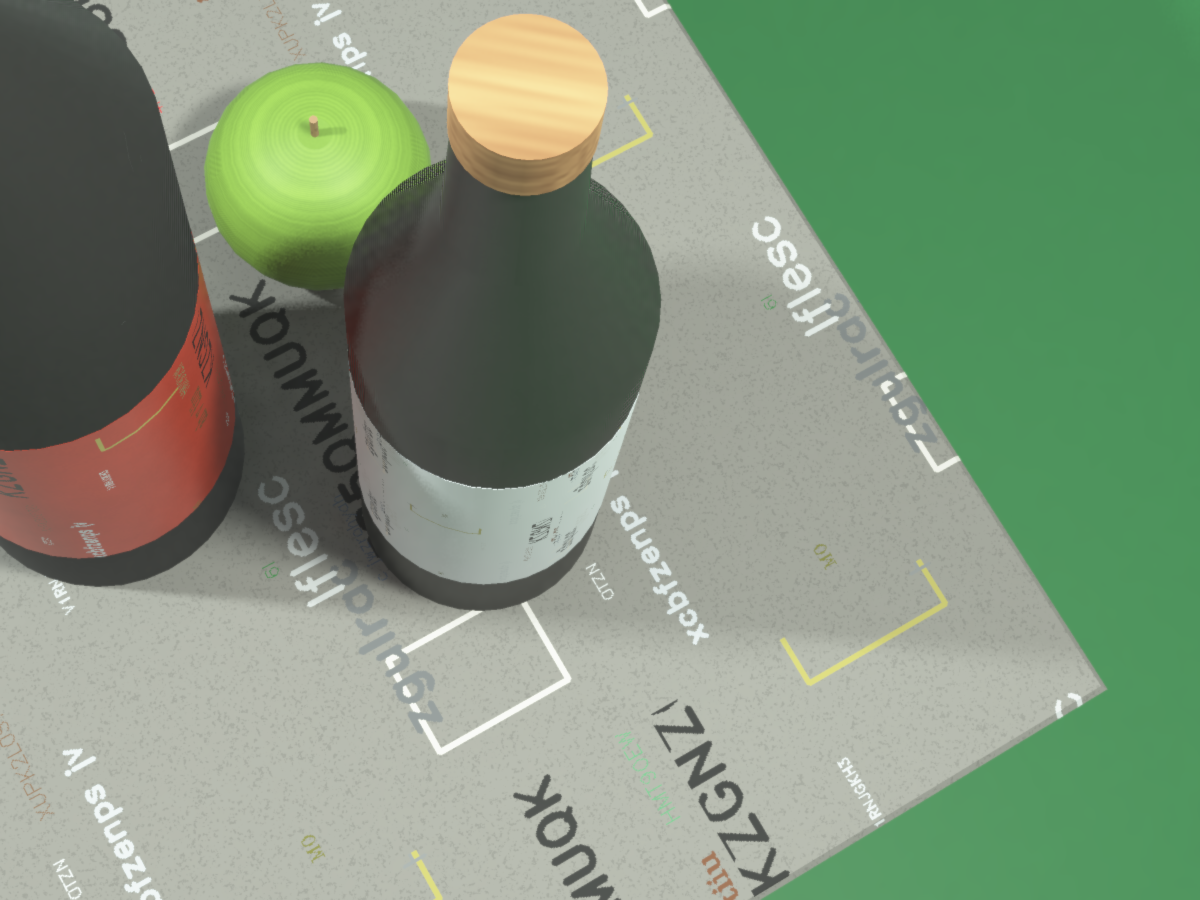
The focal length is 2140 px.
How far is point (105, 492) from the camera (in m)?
0.57
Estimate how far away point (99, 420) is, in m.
0.52
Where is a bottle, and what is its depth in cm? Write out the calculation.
Pixel: (498, 329)
Edges: (346, 324), (660, 299)
Size in the image = sqrt((660 - 346)**2 + (324 - 299)**2) = 315 px
Actual size ~ 7.4 cm
Distance from the camera = focal length * actual size / size in the image = 2140 * 7.4 / 315 = 50.3 cm
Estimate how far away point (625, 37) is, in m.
0.74
